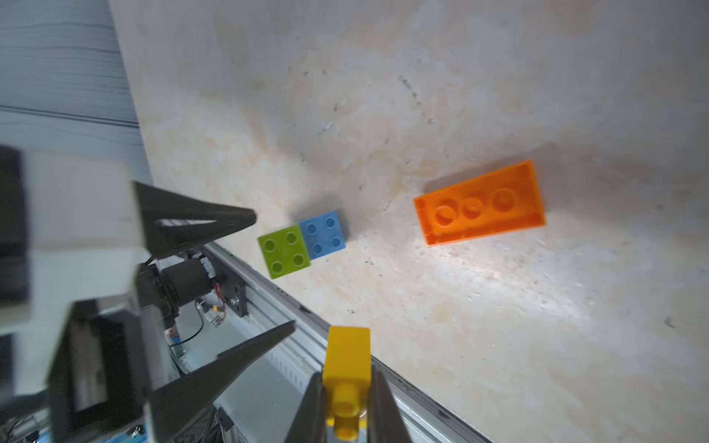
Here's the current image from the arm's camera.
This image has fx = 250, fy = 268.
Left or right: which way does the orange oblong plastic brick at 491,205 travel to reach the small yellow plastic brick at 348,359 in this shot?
Left.
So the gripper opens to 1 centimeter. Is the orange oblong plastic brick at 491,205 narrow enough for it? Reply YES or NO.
NO.
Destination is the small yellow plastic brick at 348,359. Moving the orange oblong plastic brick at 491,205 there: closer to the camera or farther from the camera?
Closer.
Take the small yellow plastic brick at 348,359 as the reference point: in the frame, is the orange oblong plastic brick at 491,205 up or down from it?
Up.
